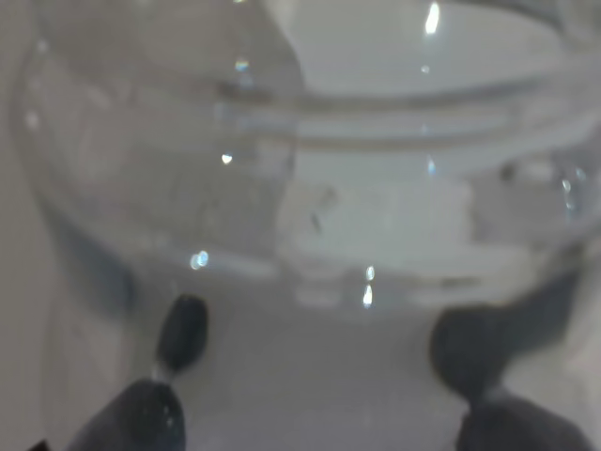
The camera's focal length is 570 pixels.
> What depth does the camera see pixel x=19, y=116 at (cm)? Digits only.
21.6
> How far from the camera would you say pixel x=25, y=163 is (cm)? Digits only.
21.2
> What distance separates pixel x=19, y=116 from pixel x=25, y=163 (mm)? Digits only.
19
